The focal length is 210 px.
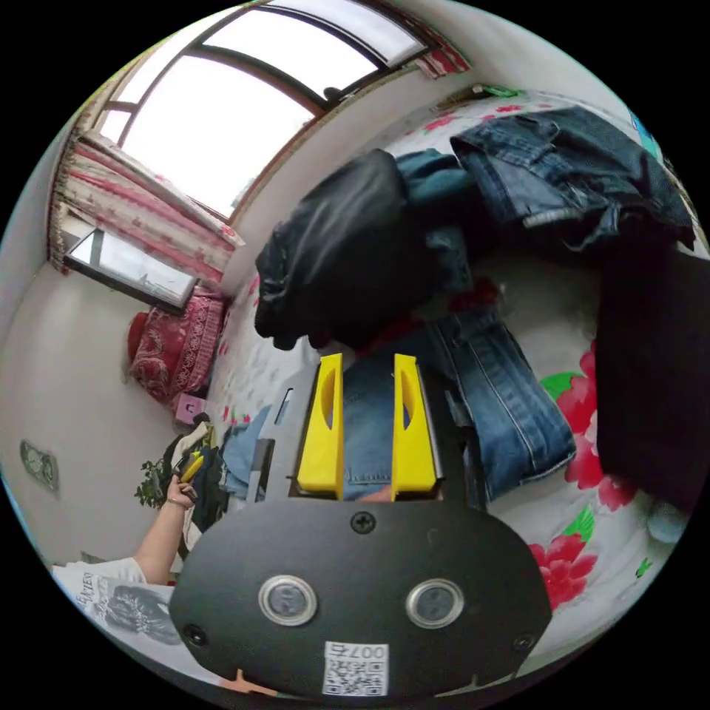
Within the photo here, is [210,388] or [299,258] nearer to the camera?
[299,258]

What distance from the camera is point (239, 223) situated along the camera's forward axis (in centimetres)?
111.7

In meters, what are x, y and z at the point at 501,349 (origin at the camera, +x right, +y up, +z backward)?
(0.171, 0.017, -0.211)

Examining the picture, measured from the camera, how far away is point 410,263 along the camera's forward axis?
0.201 meters

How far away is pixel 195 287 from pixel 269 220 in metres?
0.923

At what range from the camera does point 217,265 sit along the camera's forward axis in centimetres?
129.4

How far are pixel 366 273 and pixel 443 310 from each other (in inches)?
5.66

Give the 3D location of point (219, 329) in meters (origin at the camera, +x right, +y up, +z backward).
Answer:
(-1.145, 0.285, -1.496)

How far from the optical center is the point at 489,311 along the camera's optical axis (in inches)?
9.61

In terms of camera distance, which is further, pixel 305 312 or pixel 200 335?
pixel 200 335

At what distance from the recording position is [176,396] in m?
1.187

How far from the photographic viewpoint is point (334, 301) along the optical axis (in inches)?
10.28

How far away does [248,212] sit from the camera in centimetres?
107.0

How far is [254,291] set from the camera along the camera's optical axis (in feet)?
3.840

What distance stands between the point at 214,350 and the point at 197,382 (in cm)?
28.5

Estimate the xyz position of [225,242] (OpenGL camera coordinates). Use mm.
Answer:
(-936, 866, -1162)

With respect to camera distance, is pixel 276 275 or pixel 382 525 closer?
pixel 382 525

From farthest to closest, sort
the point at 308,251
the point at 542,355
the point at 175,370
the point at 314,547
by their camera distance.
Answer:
the point at 175,370, the point at 308,251, the point at 542,355, the point at 314,547

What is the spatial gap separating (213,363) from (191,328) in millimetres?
344

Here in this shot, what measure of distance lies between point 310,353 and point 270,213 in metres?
1.271

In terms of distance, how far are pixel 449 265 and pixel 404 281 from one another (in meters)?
0.054

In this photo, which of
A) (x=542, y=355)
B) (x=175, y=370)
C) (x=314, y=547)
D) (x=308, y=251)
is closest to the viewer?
(x=314, y=547)

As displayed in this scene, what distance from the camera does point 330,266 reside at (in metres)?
0.222
